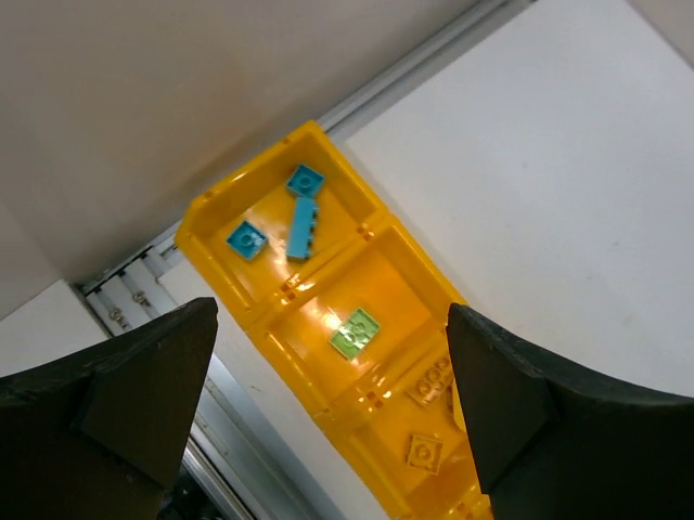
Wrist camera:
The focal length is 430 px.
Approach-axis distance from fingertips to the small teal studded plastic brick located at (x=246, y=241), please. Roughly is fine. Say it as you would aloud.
Twenty-two centimetres
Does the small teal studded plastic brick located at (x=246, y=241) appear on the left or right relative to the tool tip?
Left
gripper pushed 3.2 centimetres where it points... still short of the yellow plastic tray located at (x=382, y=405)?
Yes
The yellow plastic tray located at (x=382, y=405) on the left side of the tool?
No
